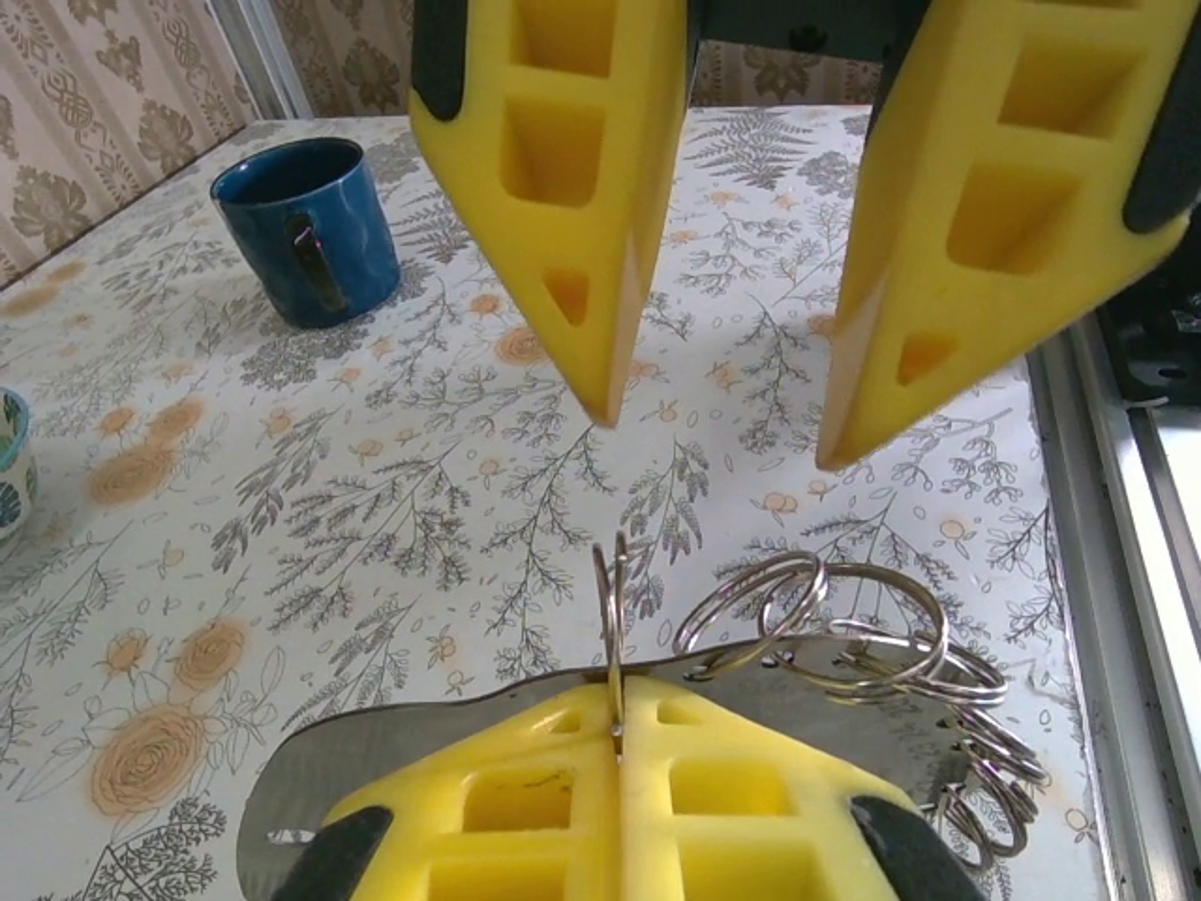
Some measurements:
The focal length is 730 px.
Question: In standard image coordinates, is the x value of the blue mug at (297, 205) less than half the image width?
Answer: Yes

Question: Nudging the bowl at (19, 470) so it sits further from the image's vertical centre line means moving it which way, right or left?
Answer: Left

